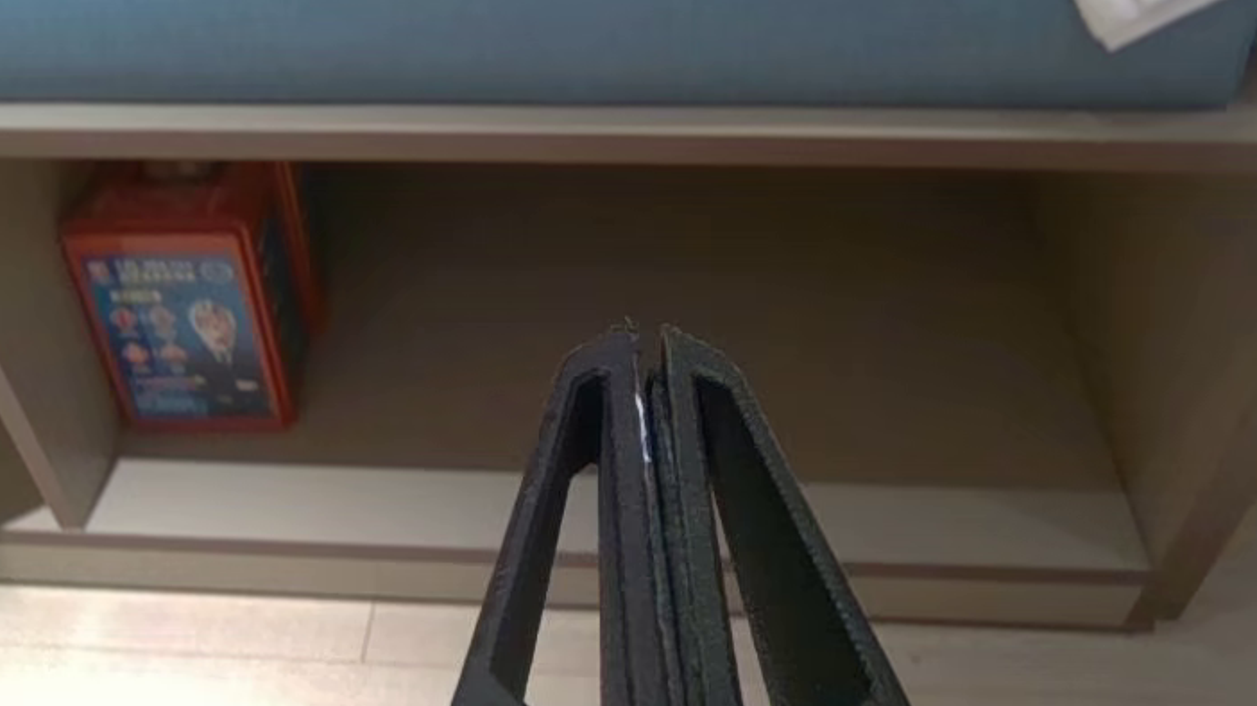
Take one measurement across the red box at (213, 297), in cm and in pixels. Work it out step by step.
Actual size ~ 16.3 cm
Opposite edges: (83, 301), (303, 295)
Apparent size = sqrt((303 - 83)**2 + (301 - 295)**2) = 220 px
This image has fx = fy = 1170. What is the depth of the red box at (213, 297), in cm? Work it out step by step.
Depth = focal length * actual size / apparent size = 1170 * 16.3 / 220 = 86.7 cm
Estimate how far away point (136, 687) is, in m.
0.860
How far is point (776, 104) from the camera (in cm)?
60.3
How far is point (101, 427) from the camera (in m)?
0.894
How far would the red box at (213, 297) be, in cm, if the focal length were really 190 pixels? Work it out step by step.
Depth = focal length * actual size / apparent size = 190 * 16.3 / 220 = 14.1 cm
